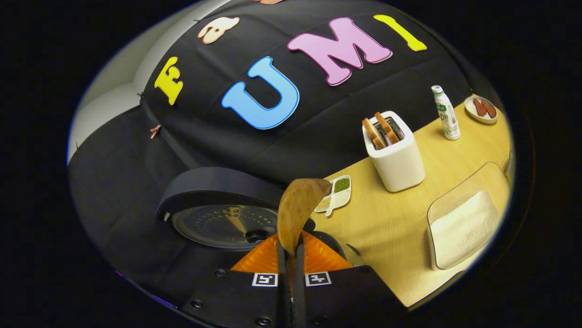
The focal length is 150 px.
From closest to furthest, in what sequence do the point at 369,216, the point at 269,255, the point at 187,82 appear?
the point at 269,255 < the point at 369,216 < the point at 187,82

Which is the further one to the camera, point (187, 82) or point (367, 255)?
point (187, 82)

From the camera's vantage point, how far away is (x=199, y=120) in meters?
0.671

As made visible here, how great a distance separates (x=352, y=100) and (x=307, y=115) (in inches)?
8.31

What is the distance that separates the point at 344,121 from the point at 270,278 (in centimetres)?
64.2

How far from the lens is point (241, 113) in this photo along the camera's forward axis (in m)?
0.650

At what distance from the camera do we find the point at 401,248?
21.1cm

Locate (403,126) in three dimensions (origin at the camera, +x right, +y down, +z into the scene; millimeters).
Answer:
(294, -112, 298)

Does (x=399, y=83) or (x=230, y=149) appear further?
(x=230, y=149)

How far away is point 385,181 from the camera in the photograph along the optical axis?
355 millimetres

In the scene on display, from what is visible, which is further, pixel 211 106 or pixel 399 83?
pixel 211 106

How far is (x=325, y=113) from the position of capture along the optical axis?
588 mm

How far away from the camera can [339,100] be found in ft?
1.783

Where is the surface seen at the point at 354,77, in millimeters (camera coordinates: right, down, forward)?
(255, -391, 468)

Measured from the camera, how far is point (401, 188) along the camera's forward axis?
0.330 m

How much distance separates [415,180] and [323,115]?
0.454 meters

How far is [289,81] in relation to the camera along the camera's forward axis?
0.540 m

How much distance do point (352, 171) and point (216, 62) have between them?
88.4 cm

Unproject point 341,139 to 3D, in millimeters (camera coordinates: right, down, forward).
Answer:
(225, -122, 640)

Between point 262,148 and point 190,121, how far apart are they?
0.457 metres

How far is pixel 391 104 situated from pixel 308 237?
2.156 ft

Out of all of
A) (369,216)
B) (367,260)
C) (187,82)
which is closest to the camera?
(367,260)

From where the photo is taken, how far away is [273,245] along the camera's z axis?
107 mm
